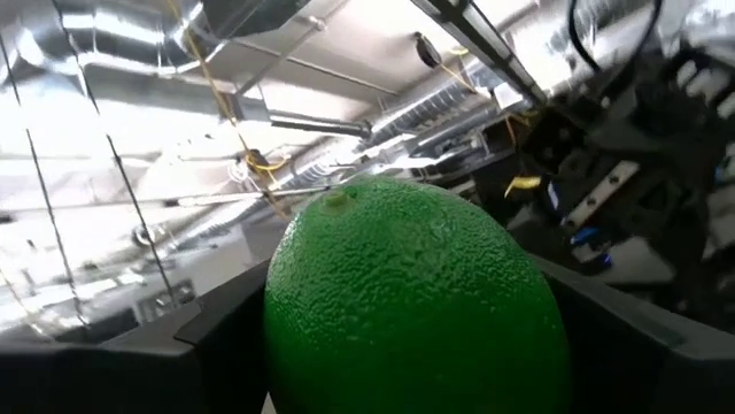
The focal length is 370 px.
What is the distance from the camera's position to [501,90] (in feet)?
15.800

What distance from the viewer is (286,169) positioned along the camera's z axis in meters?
4.894

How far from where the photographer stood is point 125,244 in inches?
152.06

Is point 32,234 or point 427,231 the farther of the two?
point 32,234

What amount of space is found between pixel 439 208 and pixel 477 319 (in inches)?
0.96

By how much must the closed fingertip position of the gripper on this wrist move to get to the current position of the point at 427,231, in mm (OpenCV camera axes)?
(1, -15, -35)

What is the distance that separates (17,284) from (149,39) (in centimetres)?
298.8

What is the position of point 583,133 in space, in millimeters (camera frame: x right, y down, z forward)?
(155, -56, 268)

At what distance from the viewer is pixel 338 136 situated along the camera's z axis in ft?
15.800

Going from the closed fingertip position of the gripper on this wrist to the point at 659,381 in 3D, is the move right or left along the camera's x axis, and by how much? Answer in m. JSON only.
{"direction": "right", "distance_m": 0.037}

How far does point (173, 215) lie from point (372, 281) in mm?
4476

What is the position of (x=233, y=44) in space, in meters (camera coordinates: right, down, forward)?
(-1.039, -1.261, 2.806)

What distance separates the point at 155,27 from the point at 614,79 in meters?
2.397

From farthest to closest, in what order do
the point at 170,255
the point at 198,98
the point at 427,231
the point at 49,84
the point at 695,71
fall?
1. the point at 170,255
2. the point at 198,98
3. the point at 49,84
4. the point at 695,71
5. the point at 427,231

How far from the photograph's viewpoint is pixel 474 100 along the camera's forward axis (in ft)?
16.262

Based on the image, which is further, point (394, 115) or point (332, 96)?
point (394, 115)

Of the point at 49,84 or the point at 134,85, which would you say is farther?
the point at 134,85

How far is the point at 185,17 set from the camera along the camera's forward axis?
79.08 inches

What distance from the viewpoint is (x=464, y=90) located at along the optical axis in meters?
4.581

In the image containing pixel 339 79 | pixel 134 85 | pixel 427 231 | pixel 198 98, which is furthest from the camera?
pixel 339 79

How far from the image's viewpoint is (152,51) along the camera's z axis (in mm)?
2104

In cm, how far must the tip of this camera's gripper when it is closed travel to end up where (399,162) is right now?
562.5

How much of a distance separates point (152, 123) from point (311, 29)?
139.8 centimetres

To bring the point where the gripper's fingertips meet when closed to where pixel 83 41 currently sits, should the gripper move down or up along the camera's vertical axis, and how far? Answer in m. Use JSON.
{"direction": "up", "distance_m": 0.878}

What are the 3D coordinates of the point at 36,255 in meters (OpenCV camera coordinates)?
(-3.120, 0.422, 3.430)

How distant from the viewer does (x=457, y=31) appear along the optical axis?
7.150 ft

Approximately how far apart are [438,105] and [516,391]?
498.4cm
